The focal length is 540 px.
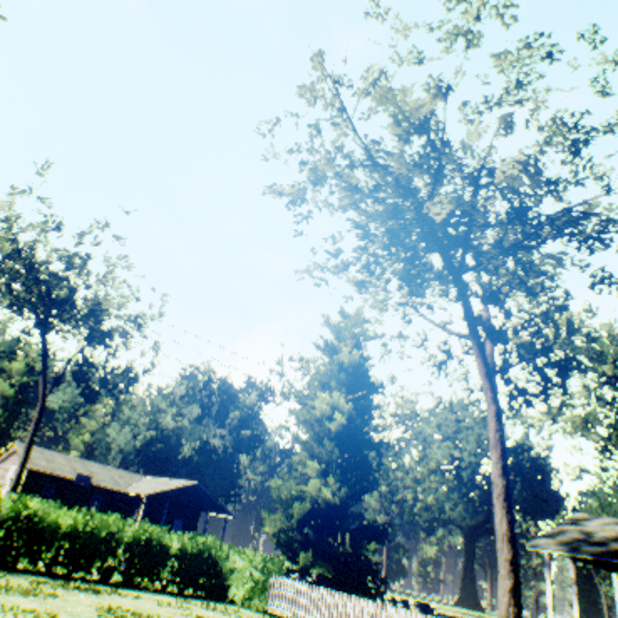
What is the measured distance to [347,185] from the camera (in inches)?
926

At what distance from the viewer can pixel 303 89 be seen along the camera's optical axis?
23875 millimetres

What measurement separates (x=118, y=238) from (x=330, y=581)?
2432 cm

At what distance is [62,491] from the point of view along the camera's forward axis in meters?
53.0

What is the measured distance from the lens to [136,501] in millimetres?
58257

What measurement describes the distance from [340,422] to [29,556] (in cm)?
1622

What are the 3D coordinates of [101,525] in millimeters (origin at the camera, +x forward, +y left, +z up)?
(22117, 8199, -8266)

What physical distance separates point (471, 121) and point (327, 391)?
57.3ft

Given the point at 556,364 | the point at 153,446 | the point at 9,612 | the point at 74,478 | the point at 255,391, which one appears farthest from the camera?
the point at 255,391

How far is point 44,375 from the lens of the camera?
1563 inches

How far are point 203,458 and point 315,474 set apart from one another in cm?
4392

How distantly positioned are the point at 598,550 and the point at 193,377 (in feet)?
208

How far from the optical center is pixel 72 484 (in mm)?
53759

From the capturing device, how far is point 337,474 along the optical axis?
32.2 m

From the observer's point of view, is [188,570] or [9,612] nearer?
[9,612]

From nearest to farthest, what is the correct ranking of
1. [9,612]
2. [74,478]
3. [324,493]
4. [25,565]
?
[9,612], [25,565], [324,493], [74,478]

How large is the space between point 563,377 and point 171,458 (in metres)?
62.1

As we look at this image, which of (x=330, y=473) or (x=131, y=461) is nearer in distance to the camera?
(x=330, y=473)

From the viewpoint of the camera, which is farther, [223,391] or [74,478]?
[223,391]

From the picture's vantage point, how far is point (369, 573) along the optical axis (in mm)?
31215

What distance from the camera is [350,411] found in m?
31.8

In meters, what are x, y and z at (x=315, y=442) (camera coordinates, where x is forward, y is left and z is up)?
(32.35, -0.27, -7.37)

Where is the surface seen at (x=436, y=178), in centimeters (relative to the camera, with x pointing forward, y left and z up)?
(2116, -504, 528)
